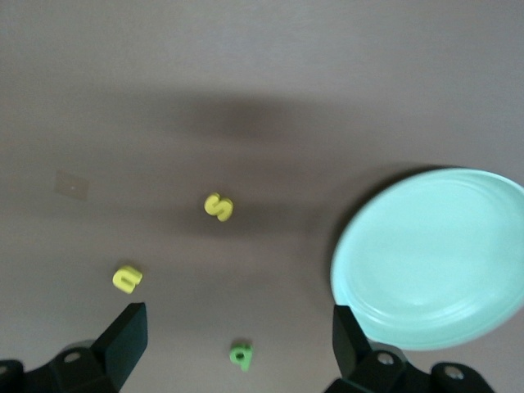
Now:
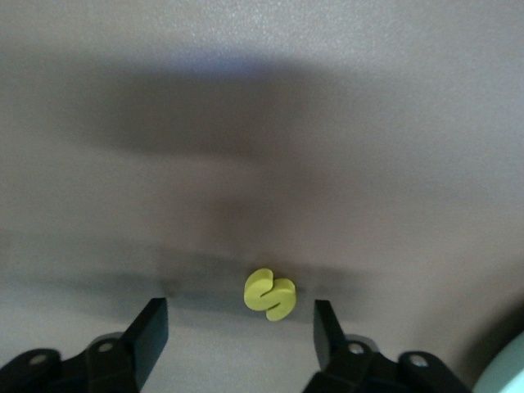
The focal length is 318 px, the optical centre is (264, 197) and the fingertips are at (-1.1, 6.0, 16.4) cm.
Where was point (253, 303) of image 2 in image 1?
[210, 210]
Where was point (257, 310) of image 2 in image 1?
[212, 215]
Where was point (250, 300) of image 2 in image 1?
[208, 209]
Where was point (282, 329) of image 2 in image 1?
[226, 229]
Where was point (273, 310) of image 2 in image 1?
[221, 215]
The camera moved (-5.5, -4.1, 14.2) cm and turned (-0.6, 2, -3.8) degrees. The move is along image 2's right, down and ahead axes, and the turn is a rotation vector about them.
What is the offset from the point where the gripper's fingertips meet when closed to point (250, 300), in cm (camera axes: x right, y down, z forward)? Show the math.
Same point in image 1: (208, 209)
Lens distortion: small
Without the rotation = (208, 209) rotated by (0.6, -2, 3.8) degrees = (196, 202)
Shift in y = 202 − 300 = -98 px
Pixels from centre = 202 − 197 = 5 px
Depth = (focal length × move down − pixels from centre × move ahead) / shift = (318 × (-4.1) − 5 × 14.2) / (-98) = (-1303.8 − 71) / (-98) = -1374.8 / (-98) = 14.0 cm
Right of the camera = (x − centre x) × depth / focal length = (250 − 264) × 14.0 / 318 = -0.6 cm
Down from the camera = (y − centre y) × depth / focal length = (300 − 197) × 14.0 / 318 = 4.5 cm
Offset = (right, down, depth) − fingertips = (-0.6, 4.5, 14.0) − (-1.1, 6.0, 16.4) = (0.5, -1.5, -2.4) cm
If I closed now, would that point be between the fingertips? maybe
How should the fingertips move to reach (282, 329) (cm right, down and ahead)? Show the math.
Same point in image 1: (226, 229)
Lens distortion: small
Without the rotation = (226, 229) rotated by (0.6, -2, 3.8) degrees = (213, 223)
Shift in y = 223 − 329 = -106 px
Pixels from centre = 223 − 197 = 26 px
Depth = (focal length × move down − pixels from centre × move ahead) / shift = (318 × (-4.1) − 26 × 14.2) / (-106) = (-1303.8 − 369.2) / (-106) = -1673 / (-106) = 15.8 cm
Right of the camera = (x − centre x) × depth / focal length = (282 − 264) × 15.8 / 318 = 0.9 cm
Down from the camera = (y − centre y) × depth / focal length = (329 − 197) × 15.8 / 318 = 6.6 cm
Offset = (right, down, depth) − fingertips = (0.9, 6.6, 15.8) − (-1.1, 6.0, 16.4) = (2.0, 0.6, -0.6) cm
If I closed now, would that point be between the fingertips? yes
